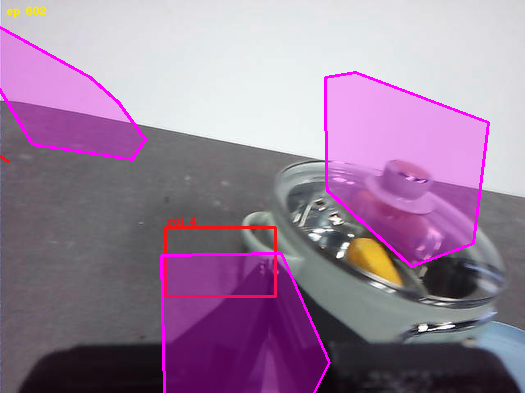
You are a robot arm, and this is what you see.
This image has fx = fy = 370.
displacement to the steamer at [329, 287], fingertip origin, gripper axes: 4.9 centimeters right, 10.0 centimeters down, 13.9 centimeters forward
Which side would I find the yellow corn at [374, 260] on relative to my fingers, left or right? right
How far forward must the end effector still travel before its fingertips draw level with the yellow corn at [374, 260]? 24.5 centimeters
